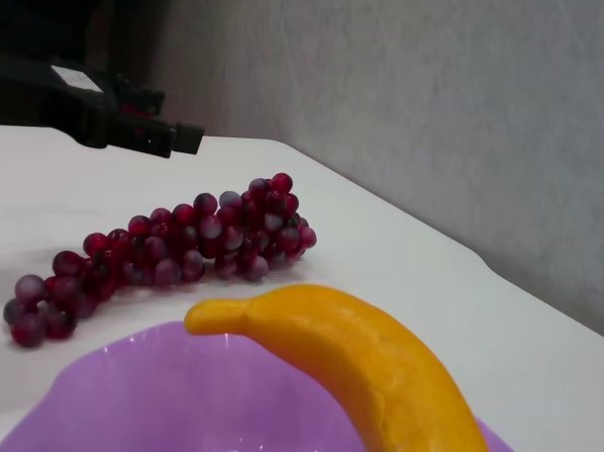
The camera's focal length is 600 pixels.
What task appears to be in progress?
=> Apparently sorting or moving toy fruit
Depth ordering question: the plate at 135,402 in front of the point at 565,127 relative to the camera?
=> Yes.
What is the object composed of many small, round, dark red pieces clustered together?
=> It is a bunch of grapes, which appears to be artificial.
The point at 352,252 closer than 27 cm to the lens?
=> No.
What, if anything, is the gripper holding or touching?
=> Nothing that is visible
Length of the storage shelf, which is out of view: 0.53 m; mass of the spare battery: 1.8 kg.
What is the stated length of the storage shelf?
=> 0.53 m
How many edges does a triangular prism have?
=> Nine edges
